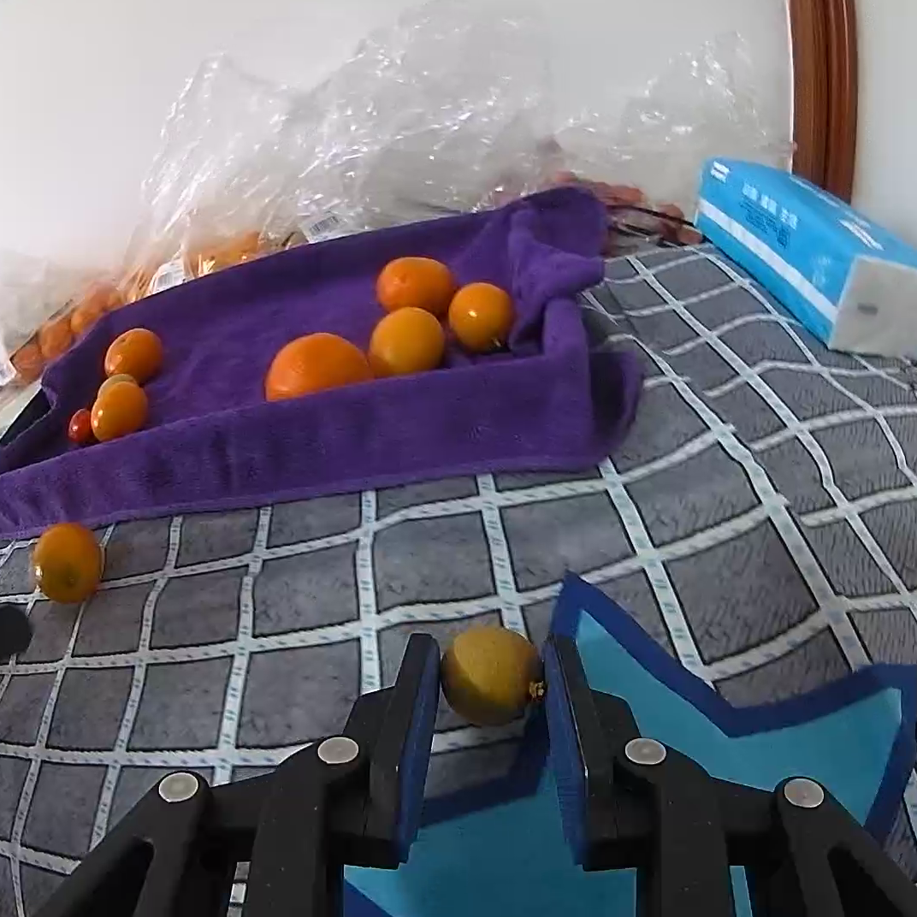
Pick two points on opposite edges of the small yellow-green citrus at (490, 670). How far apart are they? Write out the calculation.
Physical span: about 2.4 cm
Opposite edges: (490, 624), (490, 725)
Apparent span = 725 - 624 = 101 px
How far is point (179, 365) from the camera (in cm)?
28.2
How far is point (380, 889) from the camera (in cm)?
9.1
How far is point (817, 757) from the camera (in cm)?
9.8
